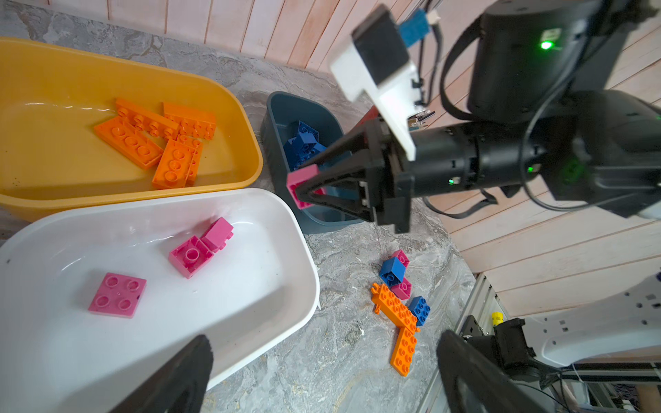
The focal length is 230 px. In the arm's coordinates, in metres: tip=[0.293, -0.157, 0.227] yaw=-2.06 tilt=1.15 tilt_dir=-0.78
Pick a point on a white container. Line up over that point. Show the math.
White container: pixel (76, 357)
Going straight down, the gripper lands at: (226, 365)
Offset right in the picture ~ -0.109 m
Offset up in the picture ~ 0.005 m
Picture right, in the arm's axes = (cos(yaw), sin(yaw)) = (cos(-2.06), sin(-2.06)) = (-0.470, -0.883)
Picture up, in the arm's axes = (-sin(yaw), cos(yaw)) = (0.883, -0.470)
Move = offset right * picture right + offset up * picture up = -0.109 * (-0.470, -0.883) + 0.005 * (0.883, -0.470) = (0.056, 0.094) m
Target = tip + move = (0.293, -0.157) + (0.056, 0.094) = (0.349, -0.063) m
Length of the move = sqrt(0.056**2 + 0.094**2) = 0.109 m
Lined up before moving (within 0.02 m)? 0.109 >= 0.02, so no
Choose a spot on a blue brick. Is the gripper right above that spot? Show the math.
Blue brick: pixel (418, 307)
Going straight down, the gripper lands at: (226, 365)
Offset right in the picture ~ 0.357 m
Offset up in the picture ~ 0.098 m
Picture right, in the arm's axes = (cos(yaw), sin(yaw)) = (cos(-2.06), sin(-2.06)) = (-0.470, -0.883)
Picture up, in the arm's axes = (-sin(yaw), cos(yaw)) = (0.883, -0.470)
Move = offset right * picture right + offset up * picture up = 0.357 * (-0.470, -0.883) + 0.098 * (0.883, -0.470) = (-0.081, -0.361) m
Target = tip + move = (0.293, -0.157) + (-0.081, -0.361) = (0.212, -0.518) m
Length of the move = sqrt((-0.081)**2 + (-0.361)**2) = 0.370 m
Lined up (within 0.02 m)? 0.370 >= 0.02, so no
